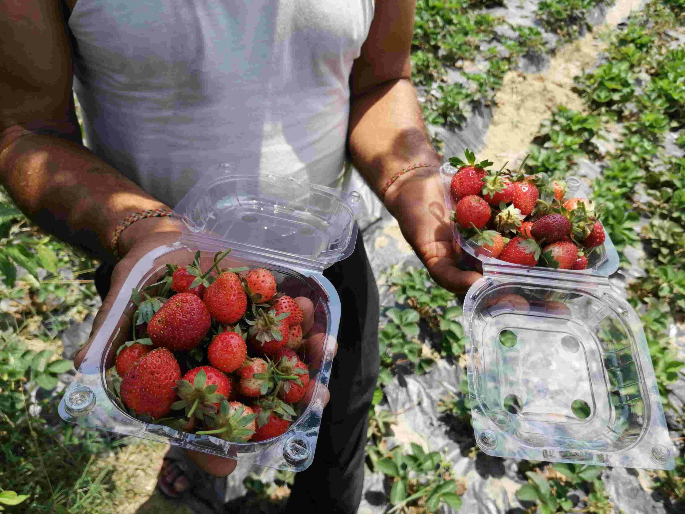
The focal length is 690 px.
Measure longest side of the open plastic lid at (270, 218). Answer: 13.8 centimeters
The open plastic lid at (270, 218) or the beaded bracelet at (134, 220): which one is farther away from the camera? Answer: The open plastic lid
